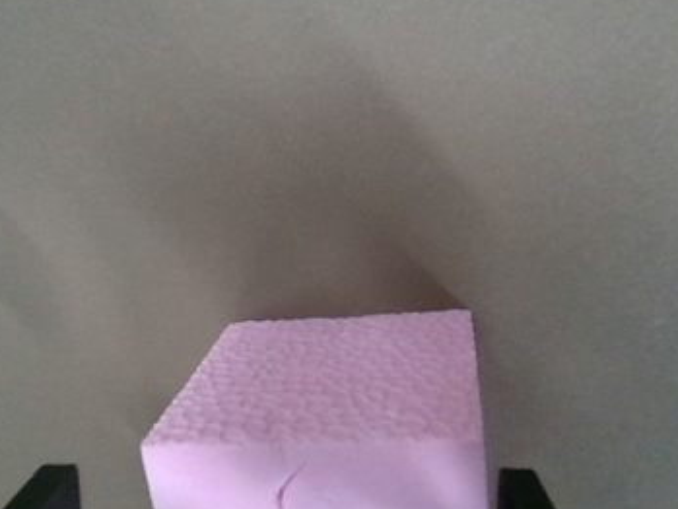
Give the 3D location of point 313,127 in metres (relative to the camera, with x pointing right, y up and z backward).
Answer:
(-0.006, 0.029, -0.169)

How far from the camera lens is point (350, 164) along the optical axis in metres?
0.170

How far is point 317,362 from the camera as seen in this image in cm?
15.8

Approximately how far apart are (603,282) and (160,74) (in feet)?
0.364

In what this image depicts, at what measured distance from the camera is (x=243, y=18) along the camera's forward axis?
164 mm

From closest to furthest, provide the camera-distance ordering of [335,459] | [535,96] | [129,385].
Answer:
[335,459] → [535,96] → [129,385]

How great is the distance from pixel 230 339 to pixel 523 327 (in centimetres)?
6.8

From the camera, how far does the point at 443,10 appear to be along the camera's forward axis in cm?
15.8

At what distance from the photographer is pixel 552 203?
166mm

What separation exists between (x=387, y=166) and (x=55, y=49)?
0.081 m

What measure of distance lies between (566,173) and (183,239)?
9.0 centimetres

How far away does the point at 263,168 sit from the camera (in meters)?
0.173

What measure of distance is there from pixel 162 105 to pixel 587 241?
0.101 meters

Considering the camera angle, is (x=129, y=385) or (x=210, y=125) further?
(x=129, y=385)

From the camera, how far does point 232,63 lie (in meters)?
0.167

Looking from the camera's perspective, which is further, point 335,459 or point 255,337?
point 255,337

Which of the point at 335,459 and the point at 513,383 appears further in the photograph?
the point at 513,383

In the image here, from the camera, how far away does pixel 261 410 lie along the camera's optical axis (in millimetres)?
139

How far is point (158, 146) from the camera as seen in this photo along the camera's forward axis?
0.574 ft

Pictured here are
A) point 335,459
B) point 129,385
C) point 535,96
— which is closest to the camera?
point 335,459

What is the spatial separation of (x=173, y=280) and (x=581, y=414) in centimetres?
10.3

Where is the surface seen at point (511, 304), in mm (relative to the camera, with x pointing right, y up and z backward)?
(40, -11, -174)

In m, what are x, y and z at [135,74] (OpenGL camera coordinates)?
(-0.047, 0.041, -0.171)
